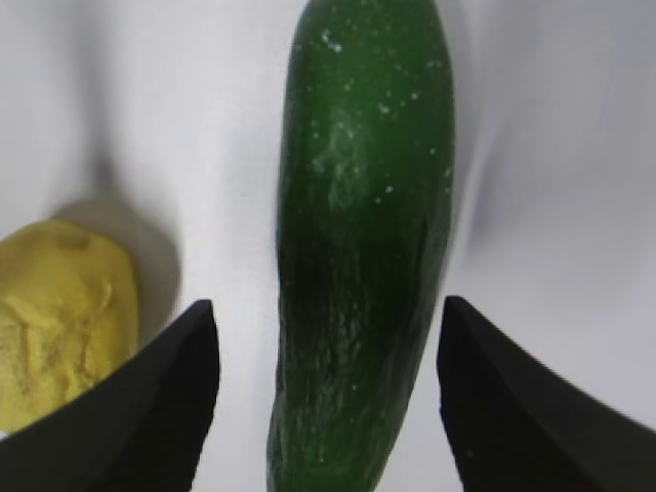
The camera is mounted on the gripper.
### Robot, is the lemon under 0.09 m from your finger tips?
Yes

